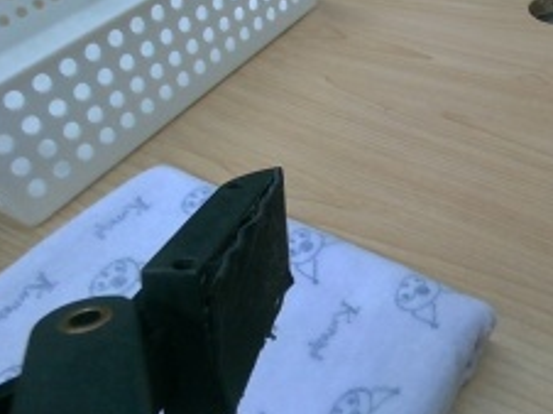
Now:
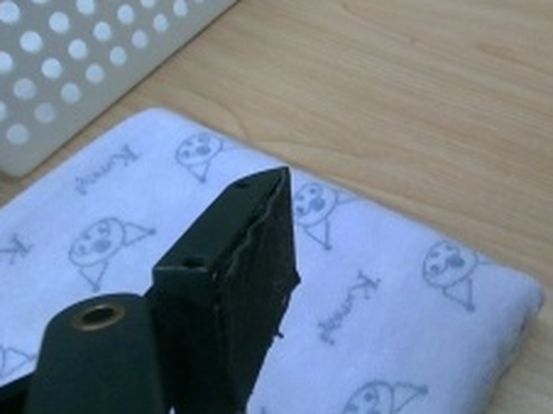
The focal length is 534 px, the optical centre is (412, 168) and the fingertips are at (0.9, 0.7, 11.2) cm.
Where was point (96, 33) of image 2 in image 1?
[111, 100]
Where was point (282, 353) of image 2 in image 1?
[277, 368]
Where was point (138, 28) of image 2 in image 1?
[146, 96]
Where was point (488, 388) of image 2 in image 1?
[449, 392]
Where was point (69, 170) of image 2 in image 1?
[89, 218]
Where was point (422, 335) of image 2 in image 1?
[394, 348]
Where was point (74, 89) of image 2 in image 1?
[88, 148]
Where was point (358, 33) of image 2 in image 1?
[339, 102]
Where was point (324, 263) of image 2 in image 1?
[312, 295]
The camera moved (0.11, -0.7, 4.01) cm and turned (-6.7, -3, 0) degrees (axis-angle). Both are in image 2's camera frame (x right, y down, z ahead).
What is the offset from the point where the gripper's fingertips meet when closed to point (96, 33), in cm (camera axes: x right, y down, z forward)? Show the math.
Same point in image 1: (111, 100)
Lens distortion: small
Corrected for the turn = (111, 100) rotated by (6.7, 3, 0) degrees = (141, 38)
Disparity in x = 141 - 96 = 45 px
Pixels from centre = 141 - 412 = -271 px
Depth = (focal length * move right - pixels from centre * move ahead) / disparity = (534 * 0.11 - (-271) * 4.01) / 45 = (58.74 - (-1086.71)) / 45 = 1145.45 / 45 = 25.5 cm
Right of the camera: about -15.2 cm
Down from the camera: about -6.6 cm
Offset = (right, down, depth) - fingertips = (-15.2, -6.6, 25.5) - (0.9, 0.7, 11.2) = (-16.1, -7.3, 14.3) cm
Between the fingers? no
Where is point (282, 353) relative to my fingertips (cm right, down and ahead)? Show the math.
Same point in image 1: (277, 368)
Lens distortion: small
Corrected for the turn = (277, 368) rotated by (6.7, 3, 0) degrees = (311, 298)
Disparity in y = 298 - 353 = -55 px
Pixels from centre = 298 - 168 = 130 px
Depth = (focal length * move down - pixels from centre * move ahead) / disparity = (534 * (-0.7) - 130 * 4.01) / (-55) = (-373.8 - 521.3) / (-55) = -895.1 / (-55) = 16.3 cm
Right of the camera = (x - centre x) * depth / focal length = (282 - 412) * 16.3 / 534 = -4.0 cm
Down from the camera = (y - centre y) * depth / focal length = (353 - 168) * 16.3 / 534 = 5.6 cm
Offset = (right, down, depth) - fingertips = (-4.0, 5.6, 16.3) - (0.9, 0.7, 11.2) = (-4.9, 4.9, 5.1) cm
Between the fingers? no
